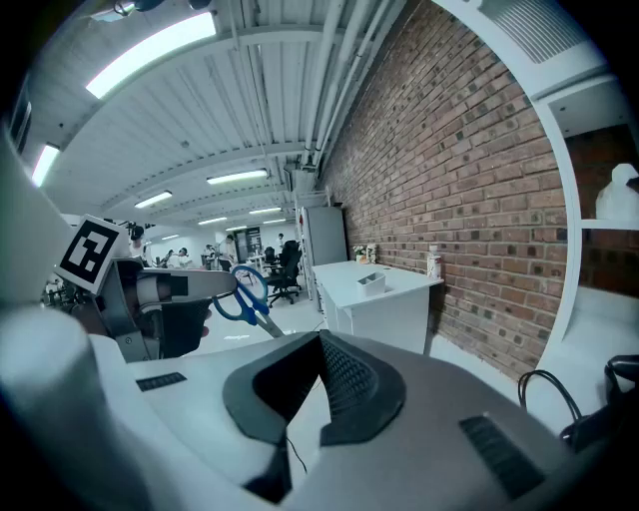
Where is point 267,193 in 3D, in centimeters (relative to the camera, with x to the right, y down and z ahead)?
(-156.7, -184.7, 403.0)

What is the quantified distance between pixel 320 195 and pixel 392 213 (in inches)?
73.96

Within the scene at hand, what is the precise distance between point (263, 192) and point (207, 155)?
199.2 cm

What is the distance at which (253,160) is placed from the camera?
2552 mm

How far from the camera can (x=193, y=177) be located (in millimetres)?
2526

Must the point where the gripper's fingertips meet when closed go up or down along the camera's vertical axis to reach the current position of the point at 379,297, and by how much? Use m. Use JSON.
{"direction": "down", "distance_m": 0.124}

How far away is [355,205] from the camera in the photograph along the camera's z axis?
5.673ft

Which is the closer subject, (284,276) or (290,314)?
(290,314)

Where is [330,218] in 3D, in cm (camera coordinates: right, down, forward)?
(13.1, -53.7, 203.4)

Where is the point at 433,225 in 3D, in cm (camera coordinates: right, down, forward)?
(63.8, -18.3, 73.5)

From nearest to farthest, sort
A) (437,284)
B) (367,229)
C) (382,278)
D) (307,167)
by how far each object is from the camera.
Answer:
(382,278) → (437,284) → (367,229) → (307,167)

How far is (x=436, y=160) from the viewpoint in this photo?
1.981 feet

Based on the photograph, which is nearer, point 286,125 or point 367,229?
point 367,229

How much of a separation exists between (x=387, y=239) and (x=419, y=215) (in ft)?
1.33

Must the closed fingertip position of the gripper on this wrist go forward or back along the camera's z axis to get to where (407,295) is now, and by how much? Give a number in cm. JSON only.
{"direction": "forward", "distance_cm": 55.1}

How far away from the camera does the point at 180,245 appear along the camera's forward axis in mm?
3740

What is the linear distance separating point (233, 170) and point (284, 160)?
1127 mm

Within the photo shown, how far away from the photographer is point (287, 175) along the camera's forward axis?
10.024 feet

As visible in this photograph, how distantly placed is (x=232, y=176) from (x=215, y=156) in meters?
0.50

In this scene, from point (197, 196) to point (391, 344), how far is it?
5.33 meters

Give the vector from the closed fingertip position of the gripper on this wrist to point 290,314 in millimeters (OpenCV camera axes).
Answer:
(-458, 805, 2029)

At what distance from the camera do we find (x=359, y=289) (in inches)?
26.61

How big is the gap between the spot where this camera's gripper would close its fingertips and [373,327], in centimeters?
66.5

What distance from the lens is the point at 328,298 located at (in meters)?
1.45

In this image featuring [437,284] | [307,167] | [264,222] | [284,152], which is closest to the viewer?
[437,284]

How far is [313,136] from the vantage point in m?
2.04

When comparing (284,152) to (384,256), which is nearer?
(384,256)
